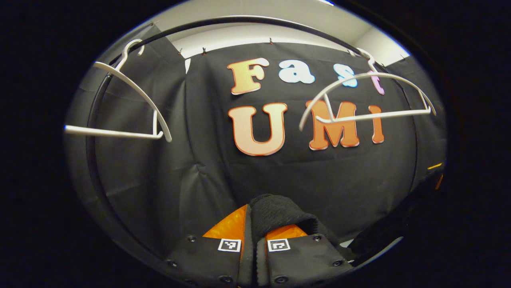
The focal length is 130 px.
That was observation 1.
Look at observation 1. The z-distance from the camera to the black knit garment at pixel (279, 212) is 0.09m.
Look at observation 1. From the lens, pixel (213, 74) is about 0.74m away.
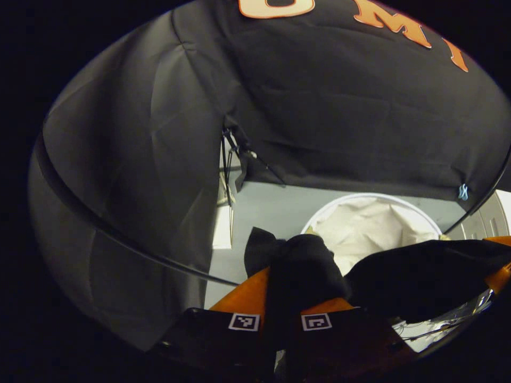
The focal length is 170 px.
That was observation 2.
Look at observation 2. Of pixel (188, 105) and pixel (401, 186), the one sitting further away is pixel (401, 186).
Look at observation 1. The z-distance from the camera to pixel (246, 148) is 0.71m.
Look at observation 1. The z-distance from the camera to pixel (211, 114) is 0.78m.
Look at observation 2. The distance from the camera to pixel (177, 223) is 0.63m.
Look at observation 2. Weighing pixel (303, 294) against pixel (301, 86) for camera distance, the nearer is pixel (303, 294).
